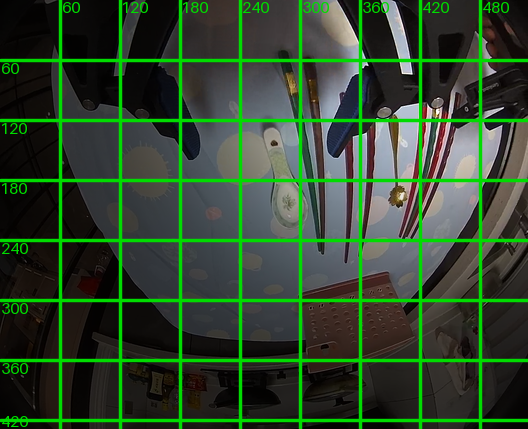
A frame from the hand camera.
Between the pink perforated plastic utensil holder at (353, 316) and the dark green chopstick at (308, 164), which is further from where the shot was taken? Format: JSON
{"estimate": "pink perforated plastic utensil holder"}
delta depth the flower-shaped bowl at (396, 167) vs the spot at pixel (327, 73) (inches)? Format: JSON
{"estimate_in": 2.2}
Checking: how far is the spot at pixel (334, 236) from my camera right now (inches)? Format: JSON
{"estimate_in": 10.1}
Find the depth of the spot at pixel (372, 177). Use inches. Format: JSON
{"estimate_in": 8.0}
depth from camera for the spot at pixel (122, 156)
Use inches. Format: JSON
{"estimate_in": 6.9}
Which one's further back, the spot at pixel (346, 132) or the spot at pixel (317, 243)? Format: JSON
{"estimate": "spot at pixel (317, 243)"}
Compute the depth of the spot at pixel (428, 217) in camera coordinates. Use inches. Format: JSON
{"estimate_in": 9.7}
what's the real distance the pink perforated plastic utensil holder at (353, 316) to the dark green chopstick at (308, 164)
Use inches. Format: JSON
{"estimate_in": 10.2}
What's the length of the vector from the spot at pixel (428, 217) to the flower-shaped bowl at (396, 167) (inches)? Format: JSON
{"estimate_in": 5.4}
